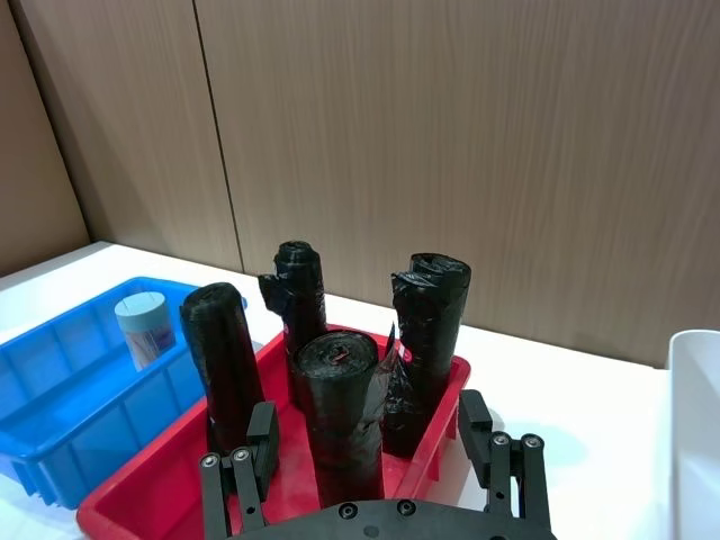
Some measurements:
point 136,289 further from lens than point 257,428
Return a boolean. Answer: true
Tell me the distance from the viewpoint to point 648,466. Answer: Estimated at 35.1cm.
What's the camera's distance to point 632,126? Answer: Its depth is about 38.5cm.
What's the camera's distance to point 72,235? Answer: 87.5cm or so.
What depth would a depth sensor at the camera report for point 551,226? Answer: Close to 45.4cm.
